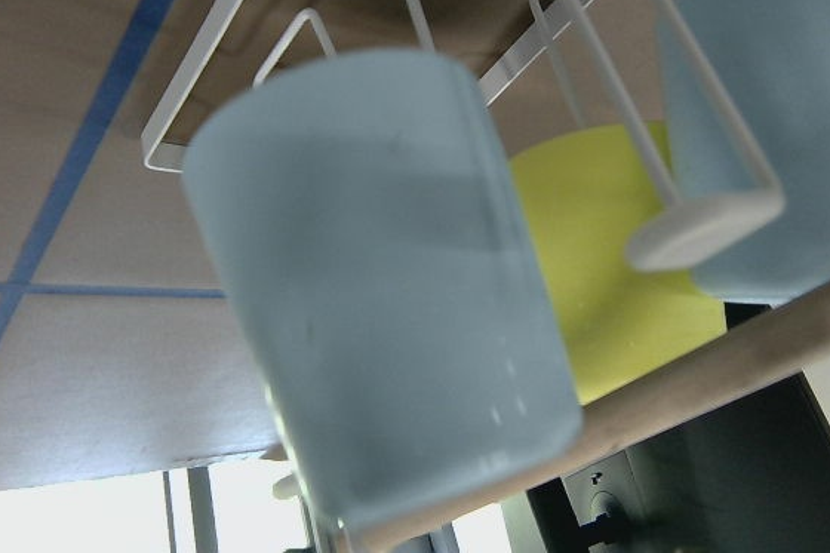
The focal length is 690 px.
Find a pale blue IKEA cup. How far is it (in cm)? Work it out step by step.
Pixel: (350, 189)
Opposite edges: (304, 65), (466, 489)
Size in the image = sqrt((466 - 304)^2 + (489 - 65)^2) = 454 px
Real size ≈ 10.4 cm
Depth = focal length * real size / size in the image = 690 * 10.4 / 454 = 15.8 cm
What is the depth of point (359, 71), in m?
0.162
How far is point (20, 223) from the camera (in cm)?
31.0
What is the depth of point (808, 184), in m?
0.164
